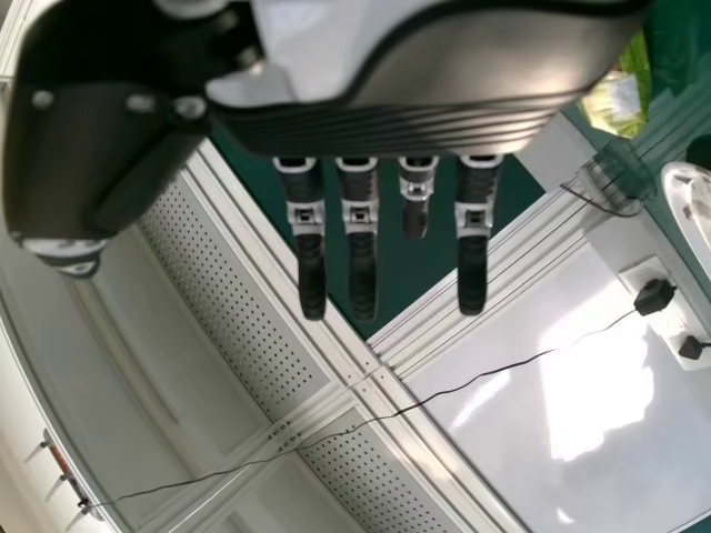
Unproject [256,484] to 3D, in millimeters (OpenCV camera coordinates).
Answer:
(-311, 550, 894)

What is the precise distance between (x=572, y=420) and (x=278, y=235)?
27.95 inches

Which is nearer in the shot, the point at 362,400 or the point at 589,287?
the point at 589,287

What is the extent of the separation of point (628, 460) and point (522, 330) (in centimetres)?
37.0

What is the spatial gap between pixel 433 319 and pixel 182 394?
63.0 cm

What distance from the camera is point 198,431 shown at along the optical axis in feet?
2.890

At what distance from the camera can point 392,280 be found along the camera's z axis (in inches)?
31.77

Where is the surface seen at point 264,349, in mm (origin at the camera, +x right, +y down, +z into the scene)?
(-289, 221, 964)

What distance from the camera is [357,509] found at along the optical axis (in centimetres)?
98.0

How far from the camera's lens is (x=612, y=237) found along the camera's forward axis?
1.956 ft

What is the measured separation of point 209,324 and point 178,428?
279mm

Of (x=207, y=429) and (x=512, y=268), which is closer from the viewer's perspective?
(x=512, y=268)

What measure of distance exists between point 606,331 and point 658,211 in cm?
27.0

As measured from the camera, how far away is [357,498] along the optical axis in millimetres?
972

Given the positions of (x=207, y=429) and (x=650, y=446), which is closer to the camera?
(x=650, y=446)

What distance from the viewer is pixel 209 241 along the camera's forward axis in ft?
3.138

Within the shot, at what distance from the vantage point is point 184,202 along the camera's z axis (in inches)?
37.92

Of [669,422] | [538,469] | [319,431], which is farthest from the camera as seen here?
[319,431]

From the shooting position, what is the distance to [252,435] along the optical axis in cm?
96.8

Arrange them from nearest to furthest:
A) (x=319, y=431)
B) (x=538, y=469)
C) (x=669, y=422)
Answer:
(x=669, y=422)
(x=538, y=469)
(x=319, y=431)

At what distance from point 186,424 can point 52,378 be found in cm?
32.7

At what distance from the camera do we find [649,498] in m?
0.699

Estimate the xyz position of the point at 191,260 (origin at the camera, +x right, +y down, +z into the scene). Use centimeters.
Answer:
(-49.2, 0.7, 99.5)
